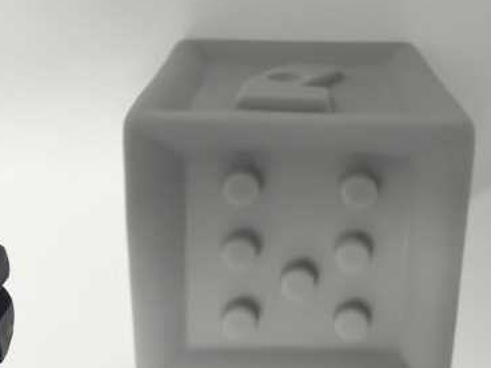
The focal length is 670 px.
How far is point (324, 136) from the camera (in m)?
0.11
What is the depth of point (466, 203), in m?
0.11
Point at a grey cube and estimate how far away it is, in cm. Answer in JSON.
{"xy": [300, 170], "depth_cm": 11.0}
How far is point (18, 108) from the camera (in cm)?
15.7
